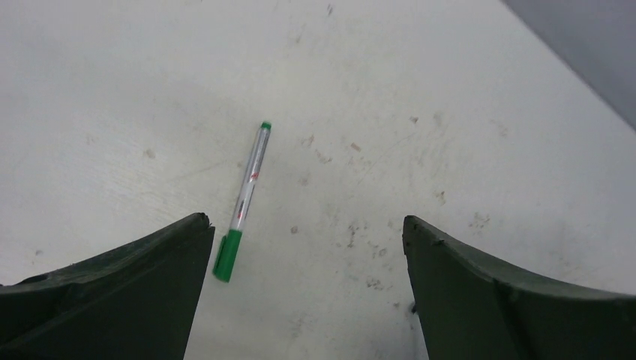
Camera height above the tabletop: 28.3 centimetres
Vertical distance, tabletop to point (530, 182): 0.0 centimetres
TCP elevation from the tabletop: 14.4 centimetres
